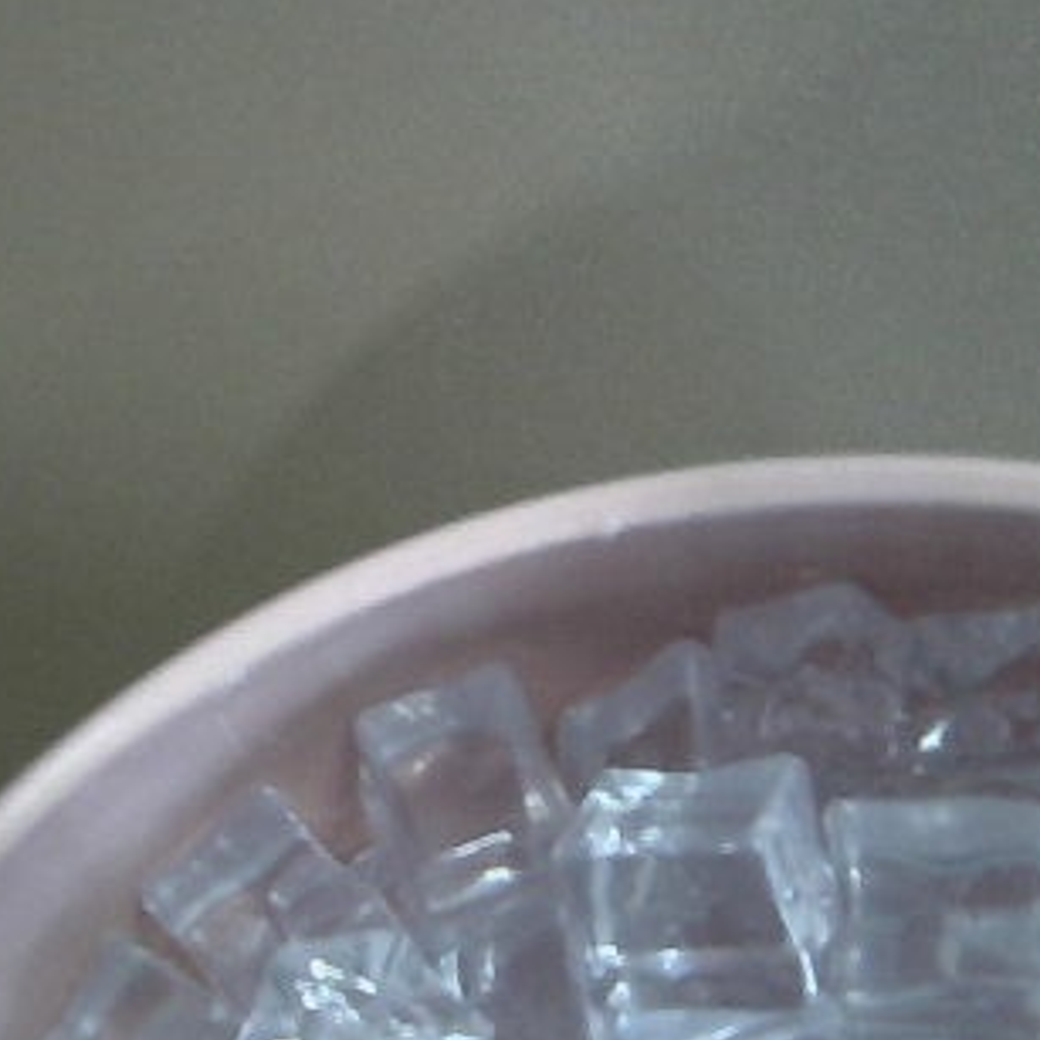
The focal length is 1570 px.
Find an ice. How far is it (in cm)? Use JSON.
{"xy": [740, 980], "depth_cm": 16.3}
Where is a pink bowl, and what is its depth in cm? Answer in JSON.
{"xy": [265, 655], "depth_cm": 12.3}
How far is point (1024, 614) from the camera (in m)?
0.165
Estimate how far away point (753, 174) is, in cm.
21.1
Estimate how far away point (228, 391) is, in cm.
21.9
